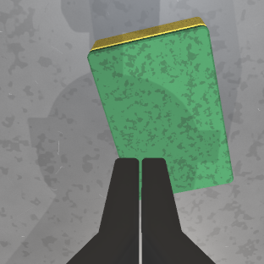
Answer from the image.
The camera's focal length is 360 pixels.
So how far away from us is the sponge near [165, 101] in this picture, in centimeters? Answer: The depth is 20.7 cm.
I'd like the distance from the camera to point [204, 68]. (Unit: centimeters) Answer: Roughly 19.6 cm.
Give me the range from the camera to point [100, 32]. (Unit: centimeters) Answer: Around 22.0 cm.
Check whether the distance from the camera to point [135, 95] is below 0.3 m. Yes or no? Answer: yes
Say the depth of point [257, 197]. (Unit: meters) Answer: It's 0.275 m away.
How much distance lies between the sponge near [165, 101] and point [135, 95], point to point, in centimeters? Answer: They're about 1.8 cm apart.
